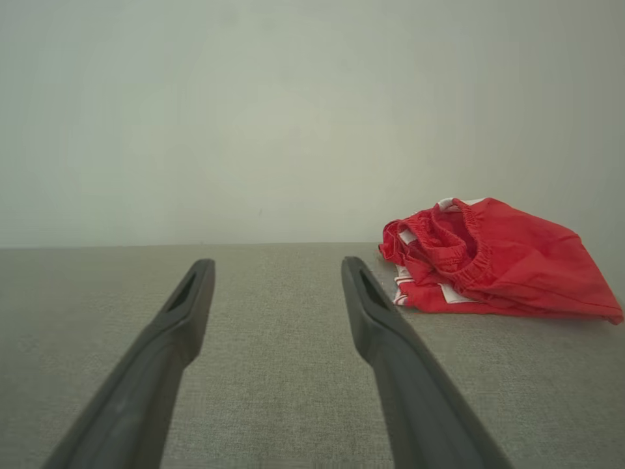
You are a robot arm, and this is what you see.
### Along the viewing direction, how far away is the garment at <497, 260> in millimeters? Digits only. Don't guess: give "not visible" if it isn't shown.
314

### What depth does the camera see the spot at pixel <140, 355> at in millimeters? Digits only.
67

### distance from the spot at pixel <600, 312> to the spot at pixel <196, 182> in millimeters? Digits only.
581

